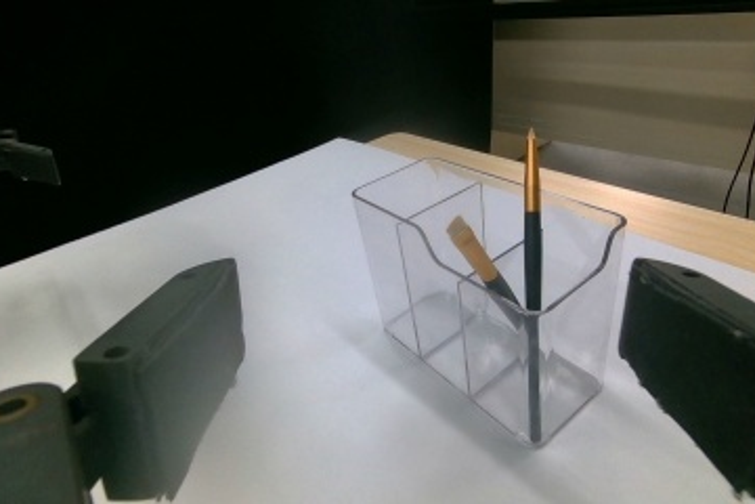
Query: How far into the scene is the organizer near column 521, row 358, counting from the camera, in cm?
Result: It's roughly 18.7 cm from the lens.
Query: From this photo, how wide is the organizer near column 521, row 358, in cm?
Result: 13.0 cm or so.
